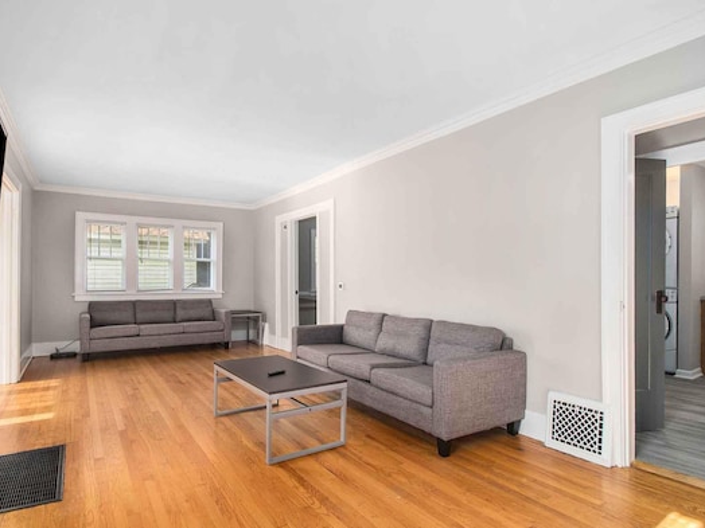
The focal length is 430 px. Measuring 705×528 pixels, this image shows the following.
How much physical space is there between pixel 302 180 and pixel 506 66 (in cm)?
348

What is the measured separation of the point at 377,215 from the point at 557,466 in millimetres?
2864

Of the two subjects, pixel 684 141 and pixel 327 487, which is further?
pixel 684 141

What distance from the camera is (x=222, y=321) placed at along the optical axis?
264 inches

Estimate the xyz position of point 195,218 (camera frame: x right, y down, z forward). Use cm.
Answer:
(-273, -79, 730)

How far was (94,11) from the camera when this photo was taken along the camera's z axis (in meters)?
2.10

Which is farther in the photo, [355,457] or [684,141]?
[684,141]

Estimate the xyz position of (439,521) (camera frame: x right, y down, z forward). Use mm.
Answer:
(407, 1227, 2083)

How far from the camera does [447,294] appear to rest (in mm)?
3928

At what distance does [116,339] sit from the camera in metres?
5.80

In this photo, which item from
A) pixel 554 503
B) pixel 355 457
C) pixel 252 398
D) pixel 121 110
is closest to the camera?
pixel 554 503

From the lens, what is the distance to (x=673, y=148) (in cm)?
378

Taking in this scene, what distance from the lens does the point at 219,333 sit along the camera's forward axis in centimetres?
664

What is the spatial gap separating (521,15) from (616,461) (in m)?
2.65

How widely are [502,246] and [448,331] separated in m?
0.81

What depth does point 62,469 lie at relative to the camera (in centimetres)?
247

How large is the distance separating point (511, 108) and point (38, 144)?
14.7 feet

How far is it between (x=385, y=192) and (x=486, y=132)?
1.32 m

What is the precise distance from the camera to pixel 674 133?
3.28 metres

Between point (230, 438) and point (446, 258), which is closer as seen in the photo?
point (230, 438)

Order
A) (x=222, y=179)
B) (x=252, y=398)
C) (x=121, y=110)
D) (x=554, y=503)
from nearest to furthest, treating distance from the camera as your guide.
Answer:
1. (x=554, y=503)
2. (x=121, y=110)
3. (x=252, y=398)
4. (x=222, y=179)

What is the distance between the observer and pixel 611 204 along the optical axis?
2803 mm

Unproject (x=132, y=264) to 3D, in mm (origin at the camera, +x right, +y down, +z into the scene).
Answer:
(-3531, 0, 6664)
